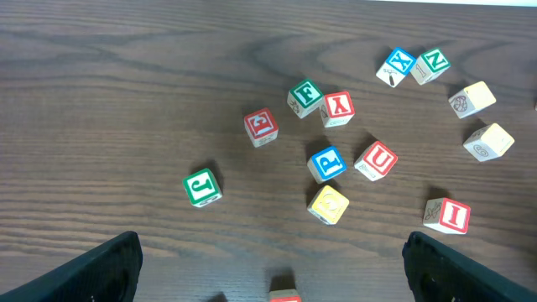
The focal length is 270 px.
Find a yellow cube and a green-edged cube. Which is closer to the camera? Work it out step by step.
Yellow cube: pixel (327, 206), depth ≈ 28.3 cm
Green-edged cube: pixel (304, 96), depth ≈ 31.5 cm
Compare the depths: 28.3 < 31.5
Answer: yellow cube
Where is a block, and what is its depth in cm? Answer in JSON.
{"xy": [446, 216], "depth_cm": 28.5}
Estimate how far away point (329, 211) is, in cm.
28.1
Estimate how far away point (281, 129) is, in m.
0.336
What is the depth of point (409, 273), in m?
0.091
